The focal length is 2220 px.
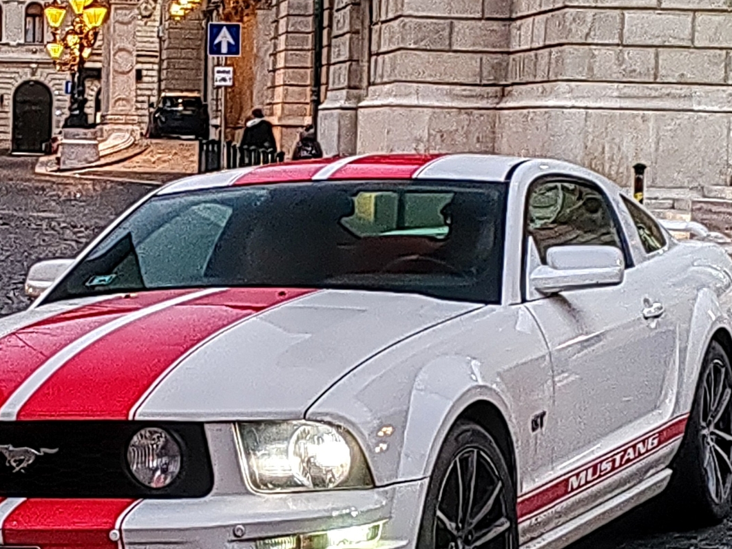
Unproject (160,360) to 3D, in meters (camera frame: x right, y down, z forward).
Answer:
(-0.54, 0.23, 5.82)

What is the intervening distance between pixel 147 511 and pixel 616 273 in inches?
82.1

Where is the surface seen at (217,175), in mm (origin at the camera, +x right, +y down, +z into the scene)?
(-515, -342, 7724)

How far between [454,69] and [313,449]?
91.3 ft

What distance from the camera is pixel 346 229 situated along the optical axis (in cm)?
716

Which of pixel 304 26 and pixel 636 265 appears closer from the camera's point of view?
pixel 636 265

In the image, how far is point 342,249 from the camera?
709 cm

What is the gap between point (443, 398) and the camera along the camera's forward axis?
5905 millimetres

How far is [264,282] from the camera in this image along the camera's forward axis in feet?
22.8

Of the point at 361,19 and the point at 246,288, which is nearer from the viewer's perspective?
the point at 246,288

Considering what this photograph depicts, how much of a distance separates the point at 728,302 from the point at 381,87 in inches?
1025

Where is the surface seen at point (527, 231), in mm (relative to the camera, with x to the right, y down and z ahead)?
(515, -135, 7109)

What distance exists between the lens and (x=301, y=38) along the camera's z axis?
48.9 metres

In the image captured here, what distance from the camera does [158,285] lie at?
703 cm

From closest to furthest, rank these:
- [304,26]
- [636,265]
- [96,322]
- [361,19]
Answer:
[96,322] < [636,265] < [361,19] < [304,26]

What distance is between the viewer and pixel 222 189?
753 centimetres

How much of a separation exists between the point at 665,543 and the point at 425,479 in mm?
2506

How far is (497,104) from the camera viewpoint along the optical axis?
3266cm

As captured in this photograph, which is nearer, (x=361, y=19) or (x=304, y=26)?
(x=361, y=19)

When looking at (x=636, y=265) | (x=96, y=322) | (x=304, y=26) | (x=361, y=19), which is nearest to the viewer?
(x=96, y=322)

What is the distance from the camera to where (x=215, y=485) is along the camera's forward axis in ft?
18.1

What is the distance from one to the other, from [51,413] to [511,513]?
141cm

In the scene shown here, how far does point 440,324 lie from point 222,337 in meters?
0.67
